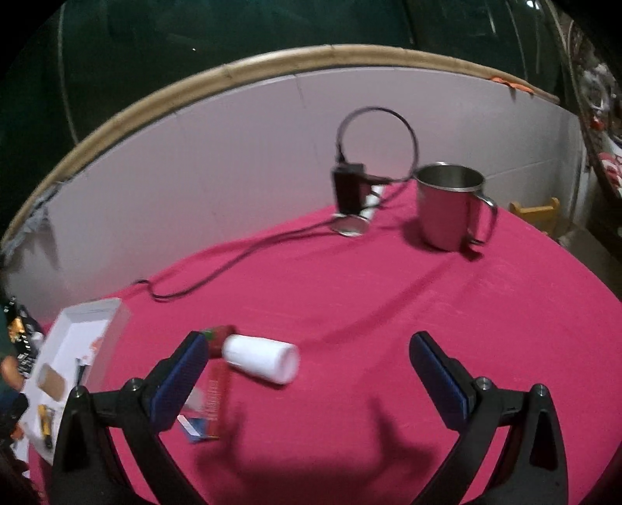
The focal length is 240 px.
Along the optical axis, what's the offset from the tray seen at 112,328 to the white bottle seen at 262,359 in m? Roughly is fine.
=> About -0.08 m.
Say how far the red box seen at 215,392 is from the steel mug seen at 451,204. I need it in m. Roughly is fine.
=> About 0.31 m.
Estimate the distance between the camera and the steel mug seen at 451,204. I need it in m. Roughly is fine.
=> About 0.23 m.
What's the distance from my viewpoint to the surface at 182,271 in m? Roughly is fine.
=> About 0.38 m.
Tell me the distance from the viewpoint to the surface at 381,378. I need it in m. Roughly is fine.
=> About 0.18 m.
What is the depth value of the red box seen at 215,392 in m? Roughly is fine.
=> About 0.19 m.
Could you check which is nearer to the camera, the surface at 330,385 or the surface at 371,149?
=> The surface at 330,385.
